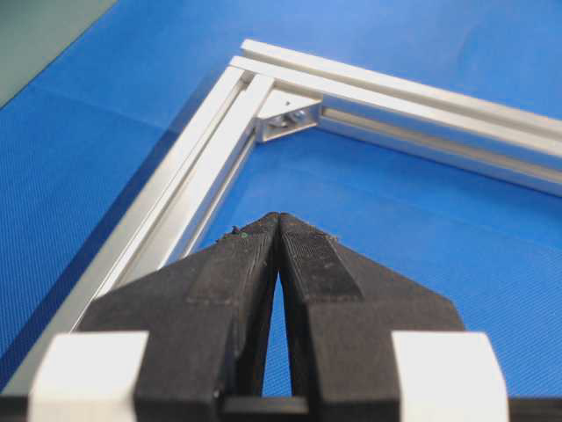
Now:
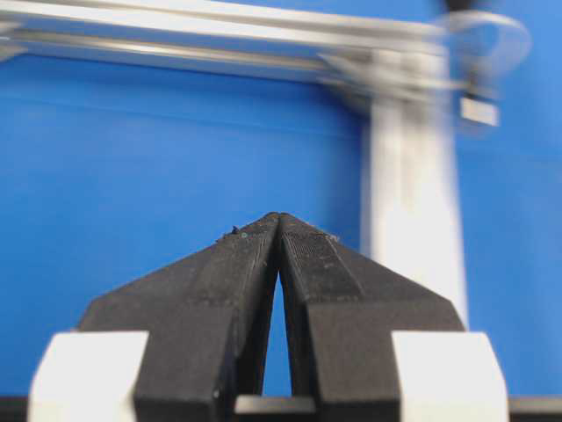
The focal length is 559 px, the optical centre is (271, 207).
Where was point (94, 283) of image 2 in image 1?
hidden
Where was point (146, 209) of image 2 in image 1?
hidden
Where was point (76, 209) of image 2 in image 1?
hidden
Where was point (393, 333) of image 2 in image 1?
on the gripper
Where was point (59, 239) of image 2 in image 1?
hidden
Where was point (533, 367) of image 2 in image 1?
out of view
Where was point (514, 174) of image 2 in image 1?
out of view
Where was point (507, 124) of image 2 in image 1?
out of view
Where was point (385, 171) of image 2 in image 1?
out of view
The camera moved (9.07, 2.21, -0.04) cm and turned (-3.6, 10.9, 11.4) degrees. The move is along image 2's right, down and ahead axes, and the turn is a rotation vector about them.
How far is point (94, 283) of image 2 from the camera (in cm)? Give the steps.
In image 1: hidden, so can't triangulate
Depth ≈ 24.7 cm
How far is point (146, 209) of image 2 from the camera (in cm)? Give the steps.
In image 1: hidden, so can't triangulate
Depth ≈ 27.2 cm
